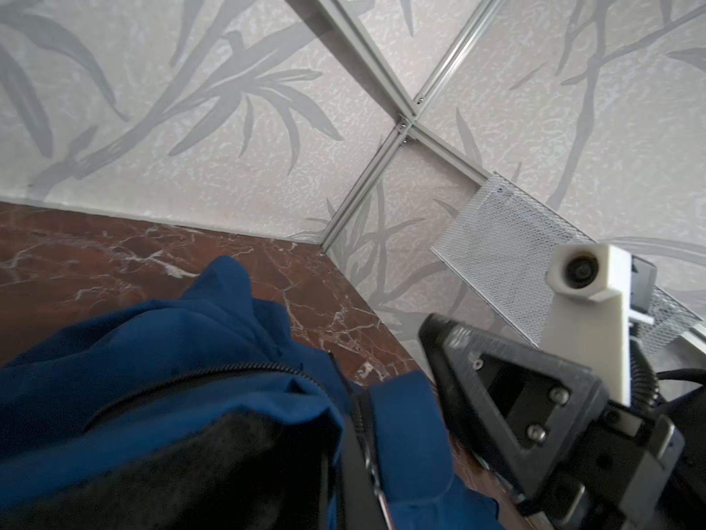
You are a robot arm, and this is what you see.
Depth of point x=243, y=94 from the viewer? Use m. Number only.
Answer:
0.447
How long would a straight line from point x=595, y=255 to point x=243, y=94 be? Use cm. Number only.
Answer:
47.3
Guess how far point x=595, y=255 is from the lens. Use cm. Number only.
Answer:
18.6
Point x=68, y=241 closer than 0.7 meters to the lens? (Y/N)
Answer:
Y
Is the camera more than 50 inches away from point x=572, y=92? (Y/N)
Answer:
N
